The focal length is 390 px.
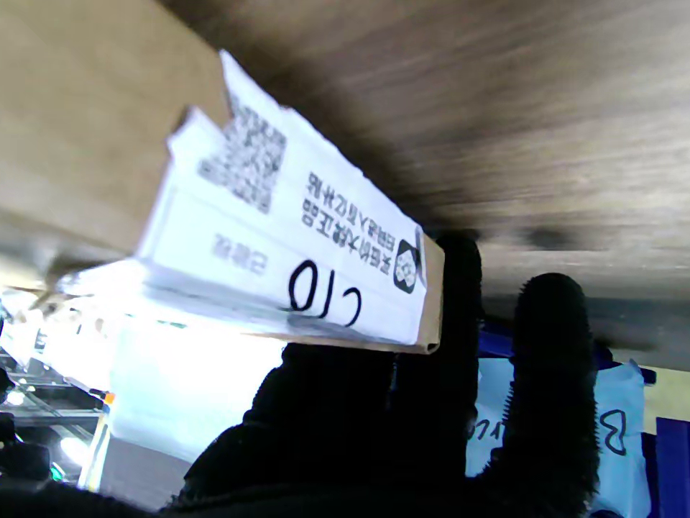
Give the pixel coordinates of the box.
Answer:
[67,152]

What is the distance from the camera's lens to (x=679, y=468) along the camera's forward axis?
0.20m

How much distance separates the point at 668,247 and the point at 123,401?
3.441 ft

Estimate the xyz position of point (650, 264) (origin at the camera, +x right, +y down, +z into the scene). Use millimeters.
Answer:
(86, 2, 114)

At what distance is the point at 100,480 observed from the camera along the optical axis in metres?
0.86

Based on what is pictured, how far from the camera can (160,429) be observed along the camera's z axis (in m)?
0.82

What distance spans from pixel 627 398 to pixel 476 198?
0.26 meters

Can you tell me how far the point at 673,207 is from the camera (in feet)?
0.27

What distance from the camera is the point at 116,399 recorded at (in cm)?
90.1

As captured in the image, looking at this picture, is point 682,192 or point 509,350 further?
point 509,350

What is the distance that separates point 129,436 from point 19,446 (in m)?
0.78

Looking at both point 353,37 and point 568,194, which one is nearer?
point 353,37

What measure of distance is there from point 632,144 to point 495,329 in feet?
0.67

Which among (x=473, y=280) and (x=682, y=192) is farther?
(x=473, y=280)

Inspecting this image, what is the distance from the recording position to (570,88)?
5.7cm

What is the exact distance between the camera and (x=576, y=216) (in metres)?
0.09

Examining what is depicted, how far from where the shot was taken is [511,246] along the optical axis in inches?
4.74

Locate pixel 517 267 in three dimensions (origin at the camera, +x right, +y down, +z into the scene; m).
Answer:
(0.059, 0.003, 0.137)
